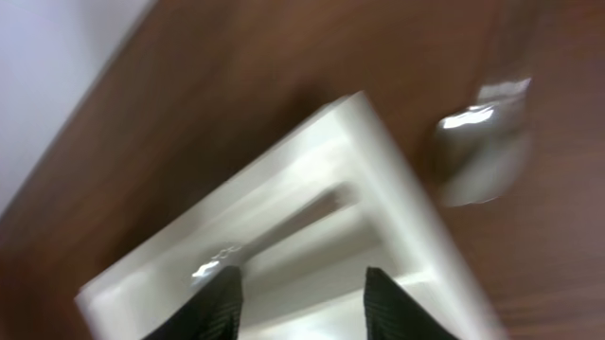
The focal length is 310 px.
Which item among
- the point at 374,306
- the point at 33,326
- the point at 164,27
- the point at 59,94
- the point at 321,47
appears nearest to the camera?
the point at 374,306

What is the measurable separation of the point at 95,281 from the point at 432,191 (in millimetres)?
400

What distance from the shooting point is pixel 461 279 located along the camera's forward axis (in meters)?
0.223

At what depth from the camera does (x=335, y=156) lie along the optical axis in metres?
0.210

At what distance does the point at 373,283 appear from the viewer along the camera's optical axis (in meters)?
0.083

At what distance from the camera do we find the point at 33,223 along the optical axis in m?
0.548

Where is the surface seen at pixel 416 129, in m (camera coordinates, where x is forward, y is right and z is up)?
(0.221, 0.082, 0.029)

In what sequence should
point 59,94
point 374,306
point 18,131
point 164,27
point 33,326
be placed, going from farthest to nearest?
1. point 33,326
2. point 18,131
3. point 59,94
4. point 164,27
5. point 374,306

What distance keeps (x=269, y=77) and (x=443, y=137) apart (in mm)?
152

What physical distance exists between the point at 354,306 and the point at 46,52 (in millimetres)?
404

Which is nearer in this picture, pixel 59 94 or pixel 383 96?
pixel 383 96

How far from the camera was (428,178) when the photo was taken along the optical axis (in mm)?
223

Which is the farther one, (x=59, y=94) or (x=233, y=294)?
(x=59, y=94)

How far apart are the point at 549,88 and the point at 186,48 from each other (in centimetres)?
30.5

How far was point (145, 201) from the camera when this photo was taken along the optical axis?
38.2cm

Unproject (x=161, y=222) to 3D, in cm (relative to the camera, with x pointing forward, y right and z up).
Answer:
(37.4, -17.3, -6.4)

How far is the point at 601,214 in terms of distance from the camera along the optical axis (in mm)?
181

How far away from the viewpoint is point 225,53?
0.289 meters

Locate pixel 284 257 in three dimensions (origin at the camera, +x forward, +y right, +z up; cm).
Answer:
(28.6, -1.7, -8.1)

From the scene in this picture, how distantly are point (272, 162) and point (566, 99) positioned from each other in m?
0.185

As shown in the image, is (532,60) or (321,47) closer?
(532,60)

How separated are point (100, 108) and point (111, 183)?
0.100 metres

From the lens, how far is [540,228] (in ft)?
0.643
